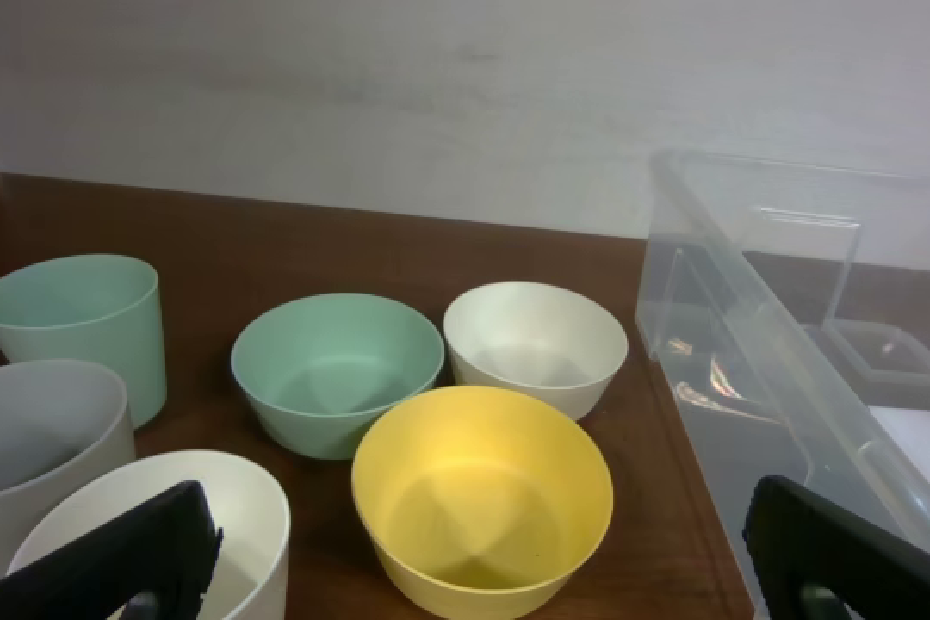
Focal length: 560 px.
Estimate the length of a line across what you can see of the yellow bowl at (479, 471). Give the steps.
Real size ≈ 11.4 cm
Opposite edges: (393, 580), (561, 411)
Size in the image = √((561 − 393)² + (580 − 411)²) = 238 px
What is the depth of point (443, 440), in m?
0.304
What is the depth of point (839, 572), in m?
0.072
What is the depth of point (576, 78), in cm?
54.2
